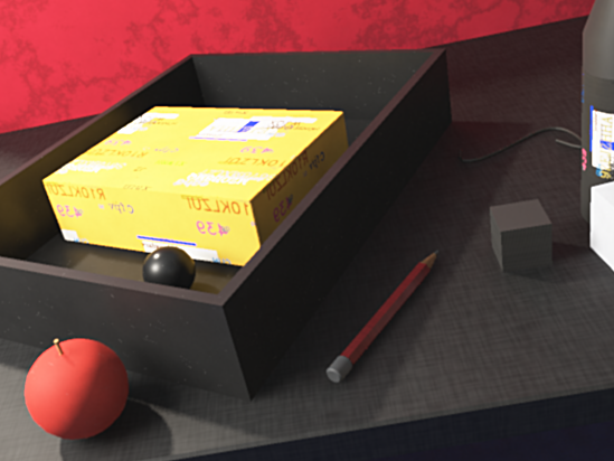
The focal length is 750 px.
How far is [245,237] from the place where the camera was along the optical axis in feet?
1.833

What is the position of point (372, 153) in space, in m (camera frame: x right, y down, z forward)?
(0.051, -0.060, 0.583)

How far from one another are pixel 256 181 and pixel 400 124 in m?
0.143

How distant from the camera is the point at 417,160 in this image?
2.203 feet

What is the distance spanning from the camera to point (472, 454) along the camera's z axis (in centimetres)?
120.2

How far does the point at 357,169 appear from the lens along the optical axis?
561 mm

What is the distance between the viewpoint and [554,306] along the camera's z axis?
1.588ft

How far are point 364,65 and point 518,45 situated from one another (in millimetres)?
245

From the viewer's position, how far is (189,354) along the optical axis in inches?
18.13

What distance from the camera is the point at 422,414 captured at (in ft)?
1.396

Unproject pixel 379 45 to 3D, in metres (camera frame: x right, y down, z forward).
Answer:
(0.097, -0.246, 0.999)

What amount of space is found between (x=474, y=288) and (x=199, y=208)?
0.690 ft

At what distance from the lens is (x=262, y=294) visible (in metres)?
0.457
